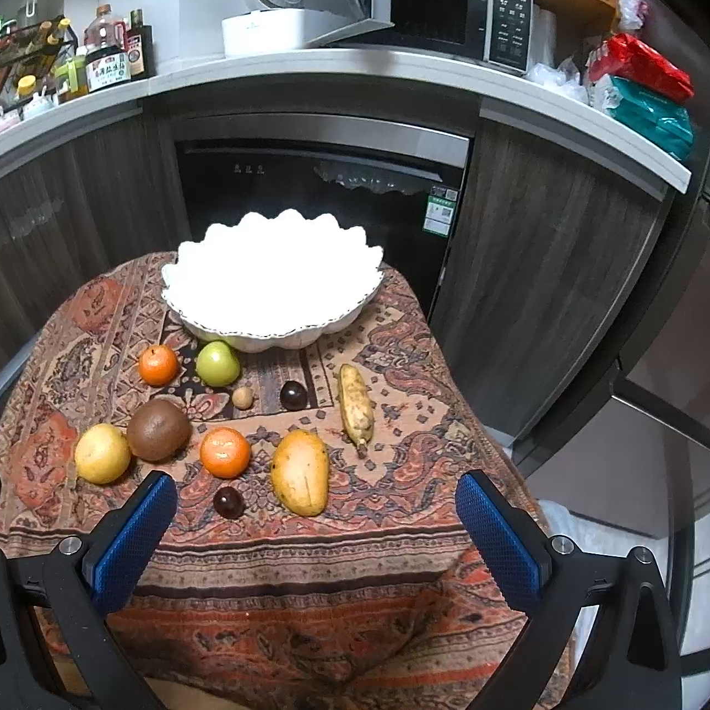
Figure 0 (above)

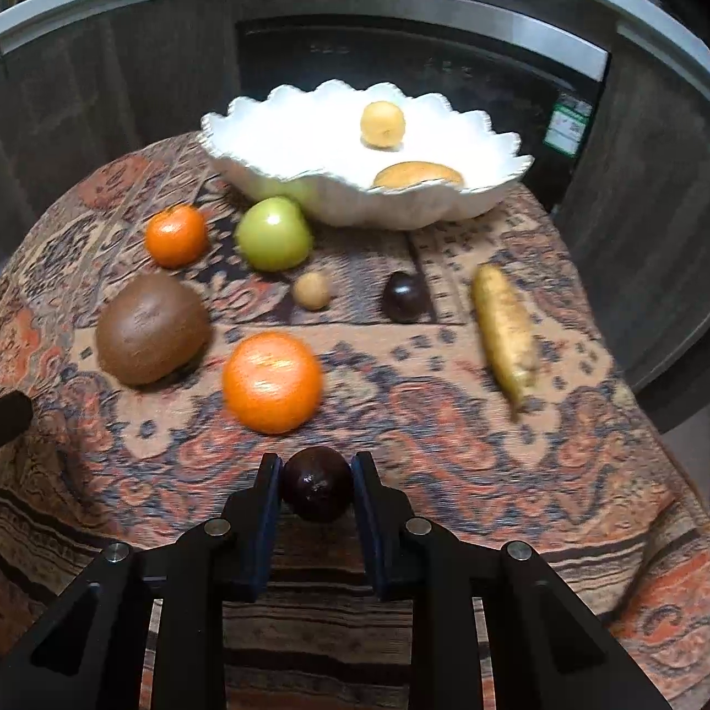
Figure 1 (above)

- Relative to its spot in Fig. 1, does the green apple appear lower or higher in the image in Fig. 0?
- Lower.
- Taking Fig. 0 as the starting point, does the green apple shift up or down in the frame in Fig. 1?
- Up.
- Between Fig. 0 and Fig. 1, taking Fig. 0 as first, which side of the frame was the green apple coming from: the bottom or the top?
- The bottom.
